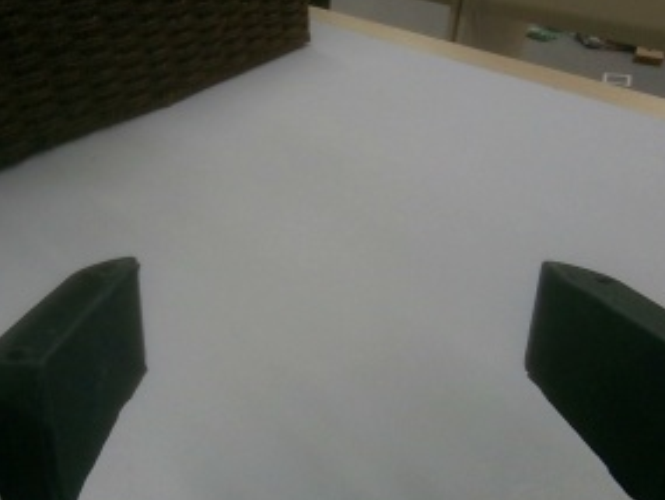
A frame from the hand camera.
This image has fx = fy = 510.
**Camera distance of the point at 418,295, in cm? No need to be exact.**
26 cm

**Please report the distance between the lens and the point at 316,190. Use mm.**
325 mm

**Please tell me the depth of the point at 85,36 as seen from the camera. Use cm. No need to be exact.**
34 cm

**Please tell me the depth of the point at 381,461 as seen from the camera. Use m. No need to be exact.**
0.19 m

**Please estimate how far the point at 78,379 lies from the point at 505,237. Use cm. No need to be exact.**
26 cm

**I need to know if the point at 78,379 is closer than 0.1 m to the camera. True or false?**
true

